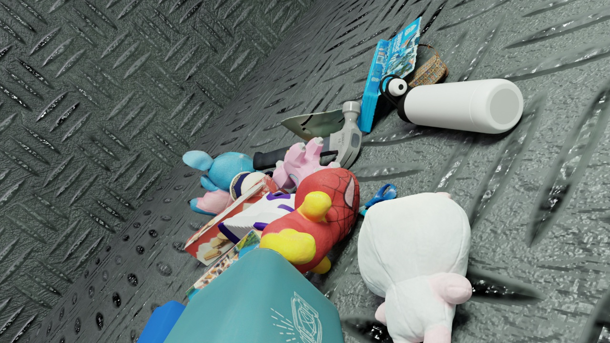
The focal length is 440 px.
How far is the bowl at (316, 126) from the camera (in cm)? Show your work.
Edges: (281, 125), (343, 115)
True size across the view ≈ 14.1 cm
Size in pixels = √((343 − 281)² + (125 − 115)²) = 63 px
Depth = focal length × true size ÷ size in pixels = 440 × 14.1 ÷ 63 = 98.5 cm
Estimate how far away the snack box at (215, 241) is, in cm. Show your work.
Edges: (193, 256), (276, 186)
True size across the view ≈ 24.4 cm
Size in pixels = √((276 − 193)² + (256 − 186)²) = 109 px
Depth = focal length × true size ÷ size in pixels = 440 × 24.4 ÷ 109 = 98.5 cm
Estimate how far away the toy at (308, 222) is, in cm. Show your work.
Edges: (347, 169), (289, 262)
True size across the view ≈ 15.4 cm
Size in pixels = √((347 − 289)² + (262 − 169)²) = 110 px
Depth = focal length × true size ÷ size in pixels = 440 × 15.4 ÷ 110 = 61.6 cm
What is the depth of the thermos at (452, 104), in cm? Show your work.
Edges: (381, 93), (523, 97)
True size across the view ≈ 20.7 cm
Size in pixels = √((523 − 381)² + (97 − 93)²) = 142 px
Depth = focal length × true size ÷ size in pixels = 440 × 20.7 ÷ 142 = 64.1 cm
